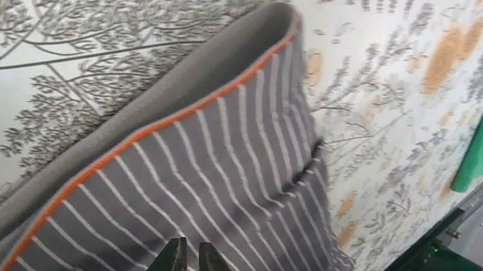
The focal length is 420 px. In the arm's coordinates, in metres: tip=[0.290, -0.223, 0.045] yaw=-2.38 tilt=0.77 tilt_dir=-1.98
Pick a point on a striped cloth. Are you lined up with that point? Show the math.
Striped cloth: pixel (227, 172)
Spot straight below the gripper: (159, 223)
Offset right in the picture: about 0.035 m
Offset up in the picture: about 0.009 m
Picture right, in the arm's axes = (cos(yaw), sin(yaw)) = (cos(-2.38), sin(-2.38)) = (-0.724, -0.690)
Picture up, in the arm's axes = (-sin(yaw), cos(yaw)) = (0.690, -0.724)
Move = offset right * picture right + offset up * picture up = 0.035 * (-0.724, -0.690) + 0.009 * (0.690, -0.724) = (-0.019, -0.031) m
New position = tip + move = (0.290, -0.223) + (-0.019, -0.031) = (0.271, -0.254) m
Distance to move = sqrt((-0.019)^2 + (-0.031)^2) = 0.036 m
Lined up (within 0.02 m)? 0.036 >= 0.02, so no
